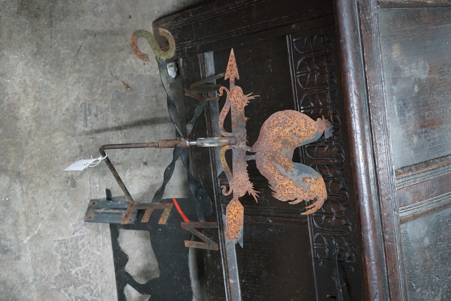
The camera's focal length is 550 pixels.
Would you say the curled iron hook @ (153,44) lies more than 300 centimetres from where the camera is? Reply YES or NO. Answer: NO
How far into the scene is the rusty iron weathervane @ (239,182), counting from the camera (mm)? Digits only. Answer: 1477
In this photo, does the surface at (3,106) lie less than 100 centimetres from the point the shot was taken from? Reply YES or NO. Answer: NO
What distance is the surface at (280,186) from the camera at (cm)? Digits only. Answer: 142.5
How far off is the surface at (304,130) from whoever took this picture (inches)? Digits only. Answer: 55.3
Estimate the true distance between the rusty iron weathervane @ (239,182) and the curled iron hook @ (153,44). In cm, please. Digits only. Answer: 43.1
